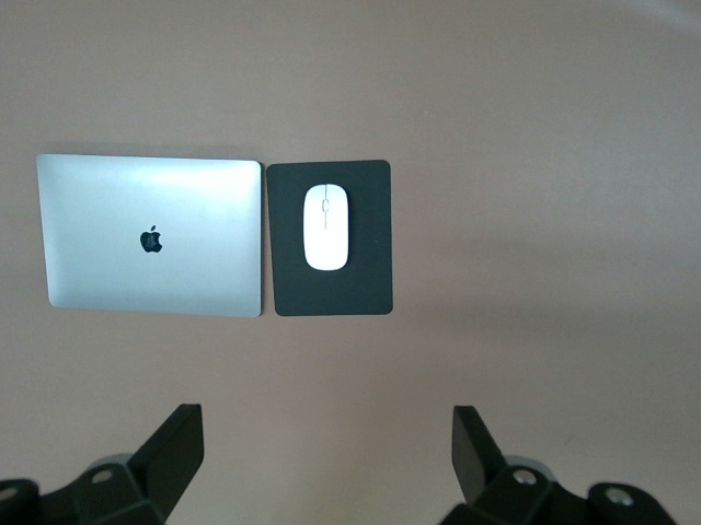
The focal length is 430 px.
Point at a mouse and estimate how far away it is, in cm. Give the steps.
Pixel: (326, 199)
Opposite edges: (325, 184), (325, 270)
Size in the image = 270 - 184 = 86 px
True size: about 11.4 cm
Depth = focal length * true size / size in the image = 430 * 11.4 / 86 = 57.0 cm
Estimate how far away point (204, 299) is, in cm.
58.7
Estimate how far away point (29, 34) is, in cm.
54.3
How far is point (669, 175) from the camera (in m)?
0.544
